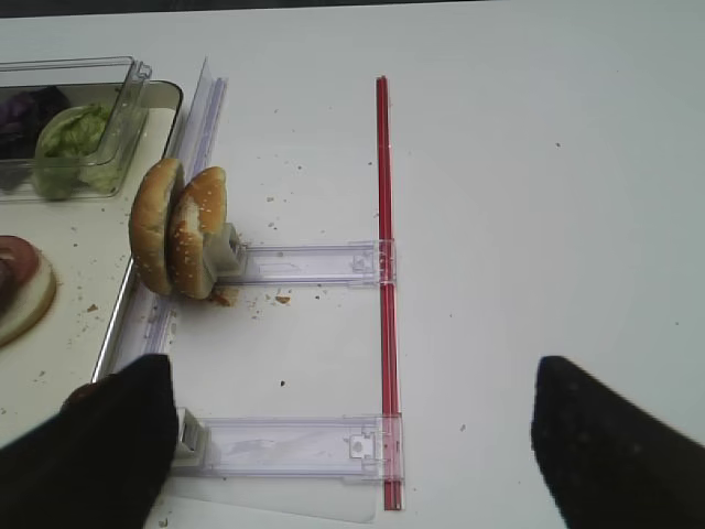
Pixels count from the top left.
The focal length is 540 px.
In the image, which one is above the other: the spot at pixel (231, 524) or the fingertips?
The fingertips

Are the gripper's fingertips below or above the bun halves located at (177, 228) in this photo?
Below

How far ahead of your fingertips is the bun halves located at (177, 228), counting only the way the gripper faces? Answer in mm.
219 mm

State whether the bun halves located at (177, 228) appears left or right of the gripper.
Left

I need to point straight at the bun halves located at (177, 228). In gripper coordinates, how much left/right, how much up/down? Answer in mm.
109 mm to the left and 38 mm down

